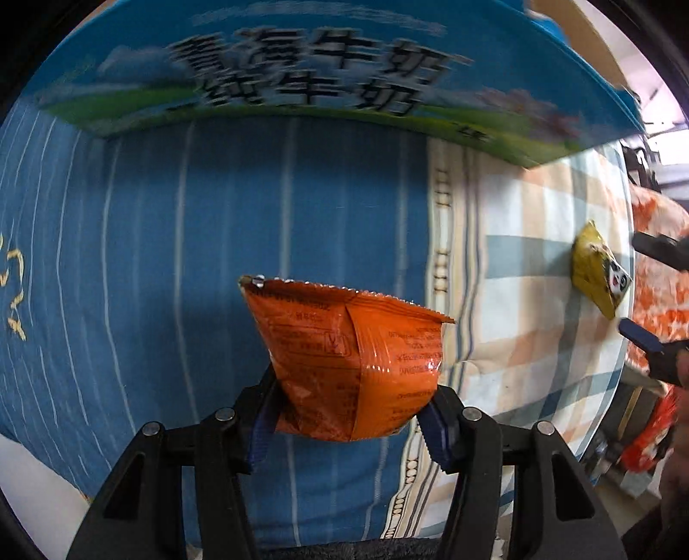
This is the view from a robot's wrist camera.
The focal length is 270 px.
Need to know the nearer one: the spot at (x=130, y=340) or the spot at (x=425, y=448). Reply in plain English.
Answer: That would be the spot at (x=130, y=340).
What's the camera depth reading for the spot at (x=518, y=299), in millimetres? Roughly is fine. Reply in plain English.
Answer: 163 mm.
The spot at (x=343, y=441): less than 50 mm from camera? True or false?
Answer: False
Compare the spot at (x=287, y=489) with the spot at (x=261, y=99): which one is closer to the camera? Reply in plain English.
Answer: Going with the spot at (x=261, y=99).
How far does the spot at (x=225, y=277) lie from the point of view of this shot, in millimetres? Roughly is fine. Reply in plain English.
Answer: Approximately 136 mm.
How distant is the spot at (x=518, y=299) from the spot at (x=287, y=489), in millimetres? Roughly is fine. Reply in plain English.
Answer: Around 224 mm.
